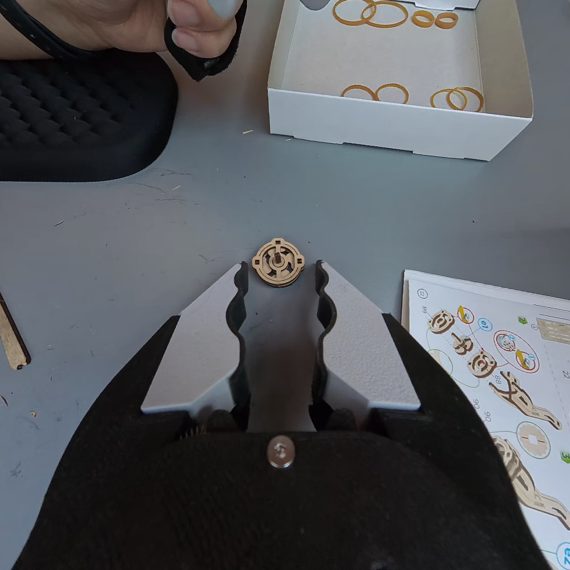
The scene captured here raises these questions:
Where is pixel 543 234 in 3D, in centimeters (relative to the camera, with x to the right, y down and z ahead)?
(17.6, -3.4, 16.2)

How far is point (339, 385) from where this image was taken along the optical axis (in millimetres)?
68

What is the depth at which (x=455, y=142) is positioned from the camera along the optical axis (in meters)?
0.169

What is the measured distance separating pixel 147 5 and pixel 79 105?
0.083 meters

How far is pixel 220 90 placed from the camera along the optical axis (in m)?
0.202

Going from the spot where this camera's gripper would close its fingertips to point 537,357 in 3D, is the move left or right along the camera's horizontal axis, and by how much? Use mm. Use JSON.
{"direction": "right", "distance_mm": 141}

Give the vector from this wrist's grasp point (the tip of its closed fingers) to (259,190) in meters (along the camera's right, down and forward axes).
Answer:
(-0.017, -0.055, 0.020)

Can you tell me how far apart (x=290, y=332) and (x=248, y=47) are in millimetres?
257

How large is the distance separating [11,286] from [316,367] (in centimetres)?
20.0

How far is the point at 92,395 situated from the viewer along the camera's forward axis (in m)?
0.134

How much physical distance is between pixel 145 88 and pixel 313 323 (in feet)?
0.690

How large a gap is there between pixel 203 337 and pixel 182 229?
0.353 feet

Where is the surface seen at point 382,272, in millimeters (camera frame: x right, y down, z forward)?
(64, -8, 155)

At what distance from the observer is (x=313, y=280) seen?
15.4 centimetres

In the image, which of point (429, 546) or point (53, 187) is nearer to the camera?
point (429, 546)

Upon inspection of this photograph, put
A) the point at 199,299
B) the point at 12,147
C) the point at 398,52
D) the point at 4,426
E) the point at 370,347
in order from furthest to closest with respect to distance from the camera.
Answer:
the point at 398,52 → the point at 12,147 → the point at 4,426 → the point at 199,299 → the point at 370,347

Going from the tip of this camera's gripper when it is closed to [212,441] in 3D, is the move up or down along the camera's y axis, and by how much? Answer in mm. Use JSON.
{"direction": "down", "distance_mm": 47}

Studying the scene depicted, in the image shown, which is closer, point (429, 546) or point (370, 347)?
point (429, 546)

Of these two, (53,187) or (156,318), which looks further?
(53,187)

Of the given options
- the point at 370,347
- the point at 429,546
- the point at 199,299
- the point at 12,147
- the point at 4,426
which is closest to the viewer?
the point at 429,546

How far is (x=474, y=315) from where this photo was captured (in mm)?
142

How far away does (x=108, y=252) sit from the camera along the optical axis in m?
0.159

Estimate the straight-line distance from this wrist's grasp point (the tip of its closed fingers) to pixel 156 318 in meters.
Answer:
0.084

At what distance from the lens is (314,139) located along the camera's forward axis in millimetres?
185

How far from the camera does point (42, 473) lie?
123 mm

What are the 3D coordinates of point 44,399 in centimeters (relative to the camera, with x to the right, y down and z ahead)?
(-13.3, 6.4, 13.3)

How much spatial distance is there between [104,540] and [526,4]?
1.505 ft
